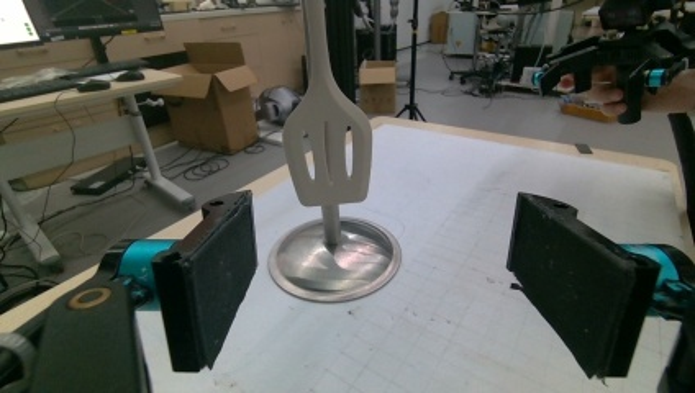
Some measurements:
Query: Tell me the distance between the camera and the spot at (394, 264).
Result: around 38.5 cm
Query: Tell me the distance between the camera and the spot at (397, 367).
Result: around 28.1 cm
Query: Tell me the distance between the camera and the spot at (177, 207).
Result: around 177.6 cm
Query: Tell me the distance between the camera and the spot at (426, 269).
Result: around 37.9 cm
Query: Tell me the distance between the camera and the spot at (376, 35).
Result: around 351.8 cm
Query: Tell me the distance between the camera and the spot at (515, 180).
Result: around 54.0 cm
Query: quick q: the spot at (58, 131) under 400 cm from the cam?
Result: yes
